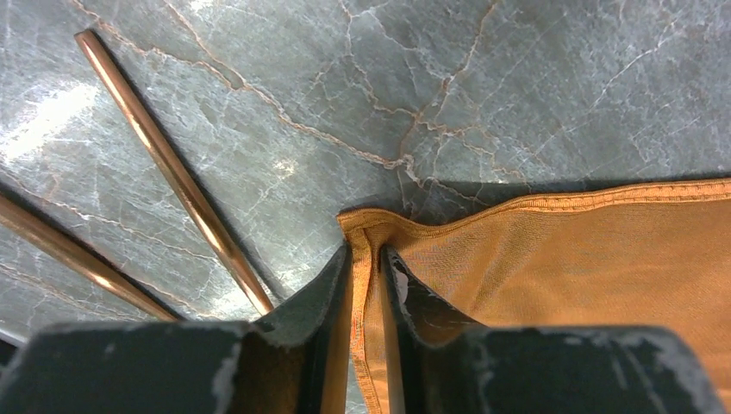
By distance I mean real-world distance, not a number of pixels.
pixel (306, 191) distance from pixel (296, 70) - 4.3 cm.
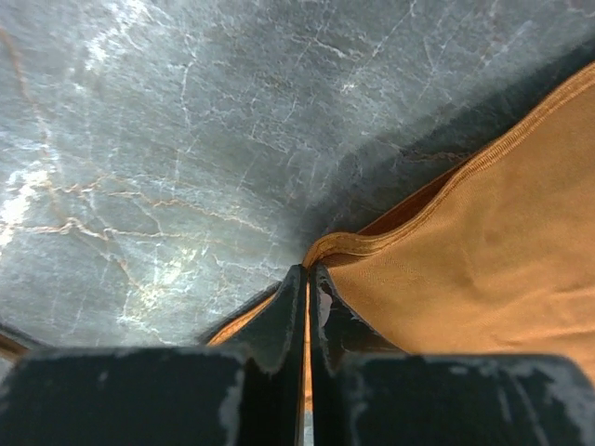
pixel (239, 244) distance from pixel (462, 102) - 9.1 cm.
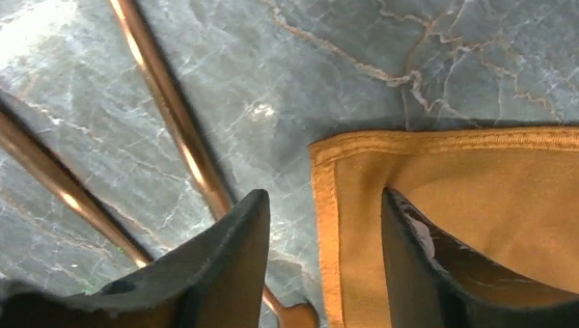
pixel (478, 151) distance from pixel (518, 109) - 1.8 cm.
